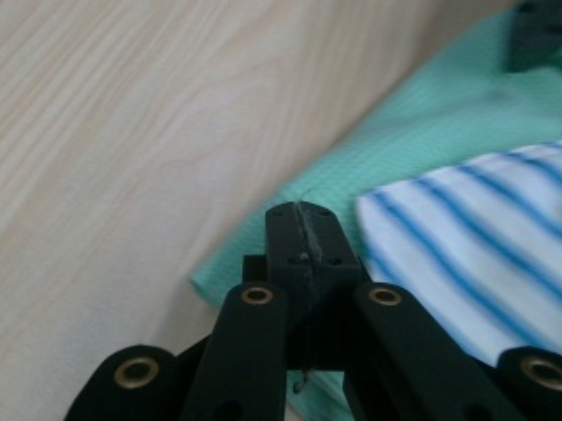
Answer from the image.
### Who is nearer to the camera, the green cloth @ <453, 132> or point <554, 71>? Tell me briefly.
Closer: the green cloth @ <453, 132>

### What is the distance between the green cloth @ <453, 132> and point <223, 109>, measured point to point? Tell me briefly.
Close to 8.5 centimetres.

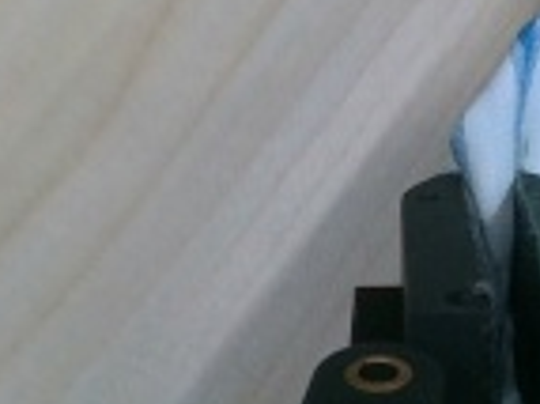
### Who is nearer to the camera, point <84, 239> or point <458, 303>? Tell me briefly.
Closer: point <458, 303>

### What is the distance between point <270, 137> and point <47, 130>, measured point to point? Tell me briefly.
Close to 4.0 centimetres.

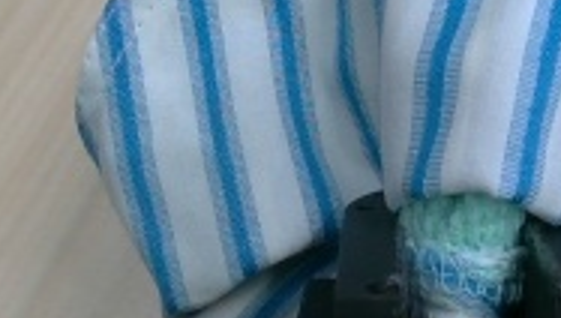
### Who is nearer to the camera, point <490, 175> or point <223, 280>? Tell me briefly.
Closer: point <490, 175>

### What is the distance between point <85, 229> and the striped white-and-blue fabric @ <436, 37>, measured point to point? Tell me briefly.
Close to 18.3 centimetres.

